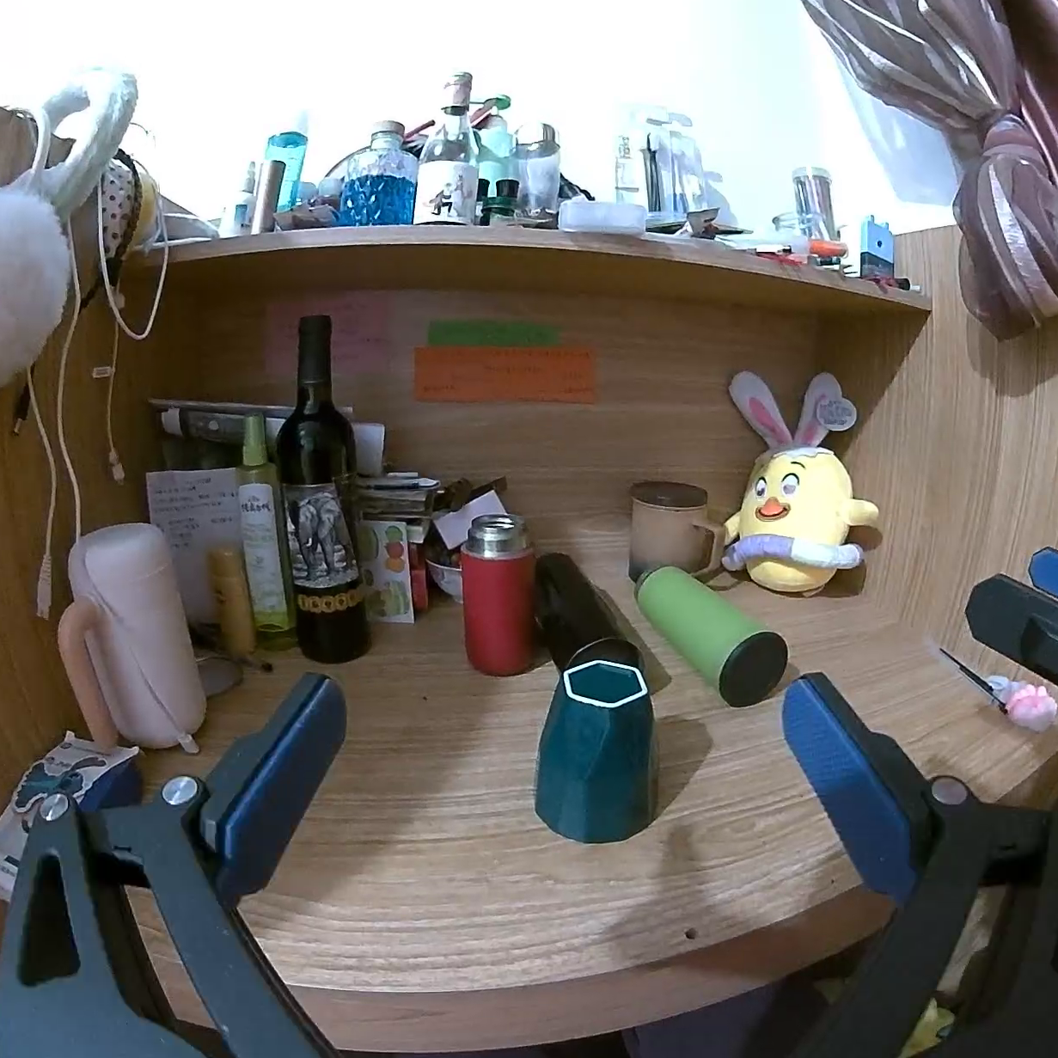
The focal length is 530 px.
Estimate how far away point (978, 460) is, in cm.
40.3
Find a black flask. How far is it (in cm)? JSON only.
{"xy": [584, 618], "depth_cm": 41.5}
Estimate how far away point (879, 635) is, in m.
0.491
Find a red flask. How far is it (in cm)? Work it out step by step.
Location: (498, 605)
Edge pixels: (462, 597), (534, 592)
Size in the image = √((534 - 462)² + (597 - 592)²) = 72 px
True size ≈ 5.7 cm
Depth = focal length × true size / size in the image = 530 × 5.7 / 72 = 42.0 cm
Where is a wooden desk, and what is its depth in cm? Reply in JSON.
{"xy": [480, 902], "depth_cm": 21.3}
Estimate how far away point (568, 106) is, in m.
0.507
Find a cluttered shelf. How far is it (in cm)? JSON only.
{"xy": [549, 248], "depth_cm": 35.8}
